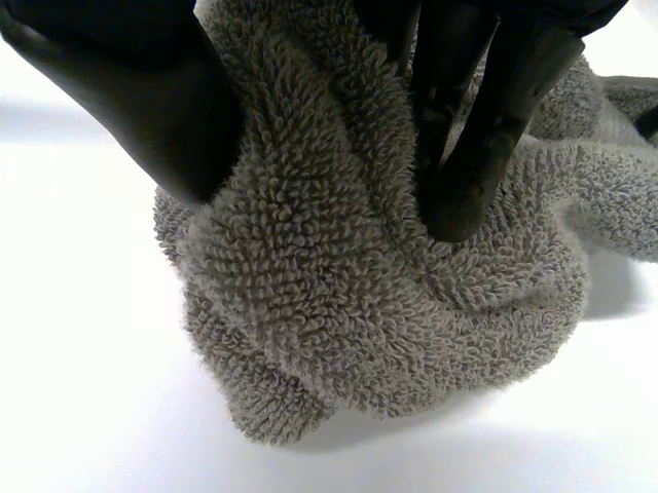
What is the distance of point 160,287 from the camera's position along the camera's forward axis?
0.329 metres

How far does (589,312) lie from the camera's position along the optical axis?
0.350 meters

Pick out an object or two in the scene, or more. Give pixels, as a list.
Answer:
- towel (339,309)

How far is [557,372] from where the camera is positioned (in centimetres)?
32.4

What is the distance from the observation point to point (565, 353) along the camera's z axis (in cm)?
33.2

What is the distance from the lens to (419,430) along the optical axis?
0.296 m
